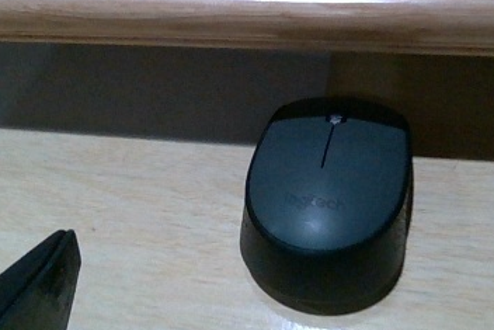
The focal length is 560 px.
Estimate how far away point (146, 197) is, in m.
0.241
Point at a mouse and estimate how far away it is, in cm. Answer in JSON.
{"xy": [327, 198], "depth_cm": 19.1}
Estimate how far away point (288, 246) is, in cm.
18.4
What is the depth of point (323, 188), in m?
0.195
